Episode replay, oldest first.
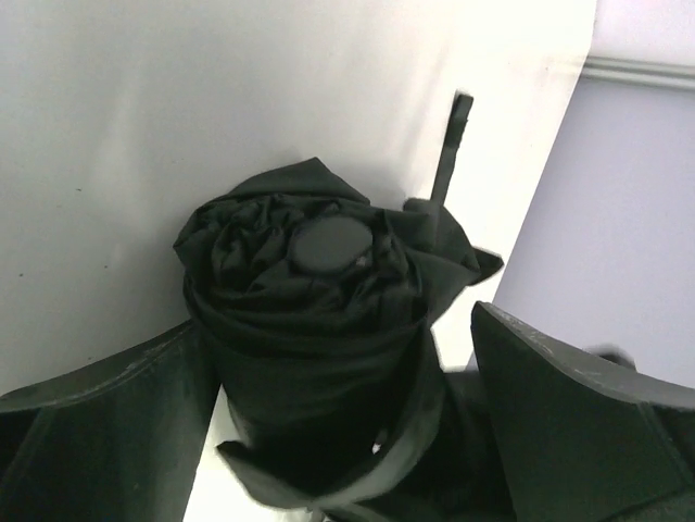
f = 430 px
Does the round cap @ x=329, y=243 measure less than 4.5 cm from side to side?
Yes
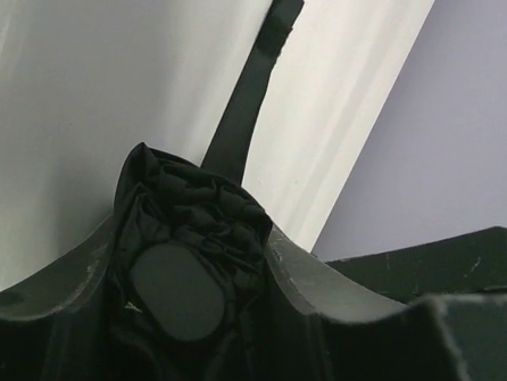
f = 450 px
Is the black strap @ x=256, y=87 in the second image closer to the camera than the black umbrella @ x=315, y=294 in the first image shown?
No
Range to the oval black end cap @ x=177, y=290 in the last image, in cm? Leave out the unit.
9.5
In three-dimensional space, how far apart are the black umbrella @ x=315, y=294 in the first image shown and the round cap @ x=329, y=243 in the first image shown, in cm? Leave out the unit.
1.5
